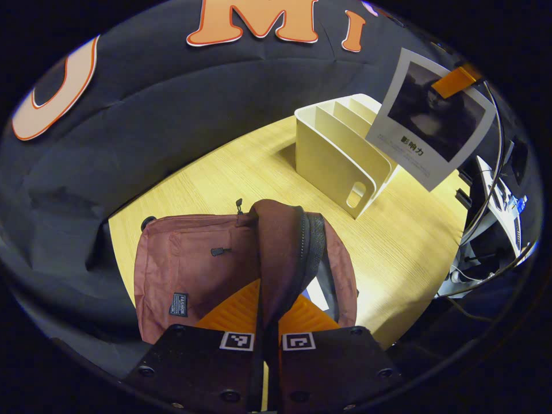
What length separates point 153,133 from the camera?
325mm

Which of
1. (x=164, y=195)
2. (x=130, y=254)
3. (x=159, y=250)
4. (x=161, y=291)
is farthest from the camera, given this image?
(x=164, y=195)

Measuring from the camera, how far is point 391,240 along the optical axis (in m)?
0.371

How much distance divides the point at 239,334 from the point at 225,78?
0.493 m

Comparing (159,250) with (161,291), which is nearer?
(161,291)

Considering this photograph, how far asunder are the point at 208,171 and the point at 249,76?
0.329 meters

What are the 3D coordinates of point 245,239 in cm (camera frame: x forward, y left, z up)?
(31.5, 5.4, -6.5)

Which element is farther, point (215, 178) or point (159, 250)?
point (215, 178)

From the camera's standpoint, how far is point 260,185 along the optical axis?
1.543 feet

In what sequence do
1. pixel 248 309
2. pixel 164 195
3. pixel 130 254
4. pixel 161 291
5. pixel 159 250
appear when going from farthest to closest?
pixel 164 195
pixel 130 254
pixel 159 250
pixel 161 291
pixel 248 309

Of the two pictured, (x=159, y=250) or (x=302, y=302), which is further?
(x=159, y=250)

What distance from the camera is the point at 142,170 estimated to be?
388mm

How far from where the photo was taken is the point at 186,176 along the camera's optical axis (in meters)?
0.498

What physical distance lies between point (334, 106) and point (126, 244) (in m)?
0.713

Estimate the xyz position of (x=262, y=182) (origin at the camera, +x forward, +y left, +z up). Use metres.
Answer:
(0.475, 0.035, 0.073)

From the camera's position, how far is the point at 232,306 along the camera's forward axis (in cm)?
9.5

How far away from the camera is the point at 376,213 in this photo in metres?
0.415

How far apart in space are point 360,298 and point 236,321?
12.92 inches

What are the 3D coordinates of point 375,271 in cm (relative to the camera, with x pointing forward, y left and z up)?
(33.4, -21.7, -15.5)

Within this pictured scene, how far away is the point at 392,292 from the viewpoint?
0.991 feet

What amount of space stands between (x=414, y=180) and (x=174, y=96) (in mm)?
712

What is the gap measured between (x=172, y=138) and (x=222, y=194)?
21.4 cm

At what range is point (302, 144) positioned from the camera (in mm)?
392
